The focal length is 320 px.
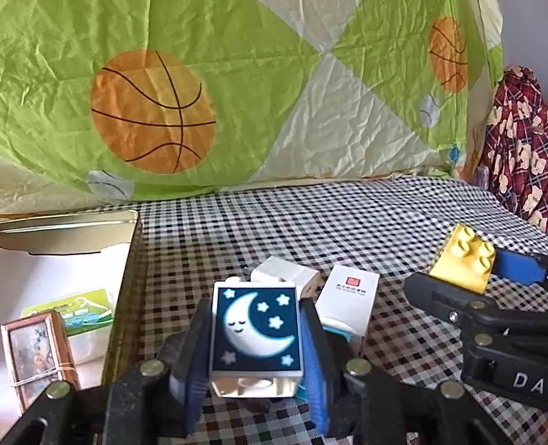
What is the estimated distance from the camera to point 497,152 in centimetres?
63.9

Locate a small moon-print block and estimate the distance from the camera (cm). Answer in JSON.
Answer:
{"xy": [254, 329], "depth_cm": 10.4}

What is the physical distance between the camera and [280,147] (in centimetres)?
43.5

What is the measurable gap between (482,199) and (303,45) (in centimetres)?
42.4

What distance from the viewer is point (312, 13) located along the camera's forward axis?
0.367 m

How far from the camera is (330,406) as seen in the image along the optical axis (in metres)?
0.068

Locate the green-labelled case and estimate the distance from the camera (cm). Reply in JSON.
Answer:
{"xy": [78, 313], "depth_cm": 17.4}

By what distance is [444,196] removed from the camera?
1.585ft

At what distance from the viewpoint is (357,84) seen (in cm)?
44.3

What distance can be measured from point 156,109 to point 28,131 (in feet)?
0.548

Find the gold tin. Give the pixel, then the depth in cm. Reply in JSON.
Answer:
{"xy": [68, 226], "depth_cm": 27.1}

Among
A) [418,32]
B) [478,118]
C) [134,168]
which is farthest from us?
[478,118]

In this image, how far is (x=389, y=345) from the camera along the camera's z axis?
21.2cm

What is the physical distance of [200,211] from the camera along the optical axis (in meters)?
0.400

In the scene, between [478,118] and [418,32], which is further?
[478,118]

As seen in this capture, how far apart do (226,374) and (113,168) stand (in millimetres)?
338

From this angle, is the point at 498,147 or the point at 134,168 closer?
the point at 134,168

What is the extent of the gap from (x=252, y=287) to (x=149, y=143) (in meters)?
0.301

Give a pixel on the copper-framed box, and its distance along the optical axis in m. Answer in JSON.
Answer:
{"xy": [39, 356], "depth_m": 0.128}

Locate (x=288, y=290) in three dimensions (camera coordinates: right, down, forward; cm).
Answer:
(0.5, 2.5, 11.5)

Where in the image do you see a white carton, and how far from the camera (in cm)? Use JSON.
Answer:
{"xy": [346, 298], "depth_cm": 22.3}

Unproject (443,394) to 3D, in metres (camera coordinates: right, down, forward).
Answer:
(0.044, 0.043, 0.063)
